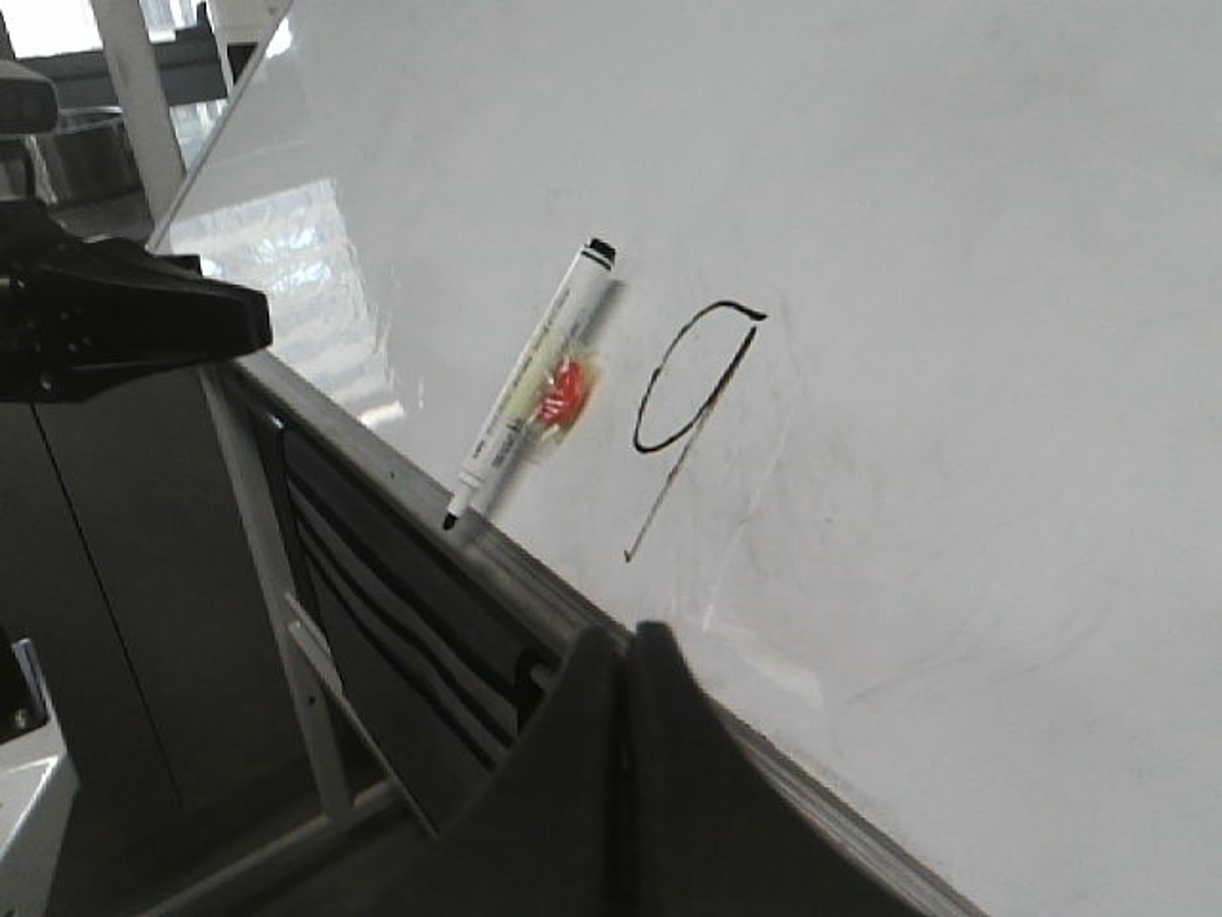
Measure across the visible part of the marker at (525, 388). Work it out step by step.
Actual size ≈ 14.0 cm
Edge pixels: (447, 529), (606, 245)
Size in the image = sqrt((606 - 447)^2 + (529 - 245)^2) = 325 px
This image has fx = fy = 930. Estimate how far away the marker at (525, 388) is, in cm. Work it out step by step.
Depth = focal length * actual size / size in the image = 930 * 14.0 / 325 = 40.1 cm
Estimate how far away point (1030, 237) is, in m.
0.292
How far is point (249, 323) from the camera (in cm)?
34.5
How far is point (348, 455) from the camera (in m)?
0.505
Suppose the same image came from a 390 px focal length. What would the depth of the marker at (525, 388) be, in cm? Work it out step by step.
Depth = focal length * actual size / size in the image = 390 * 14.0 / 325 = 16.8 cm
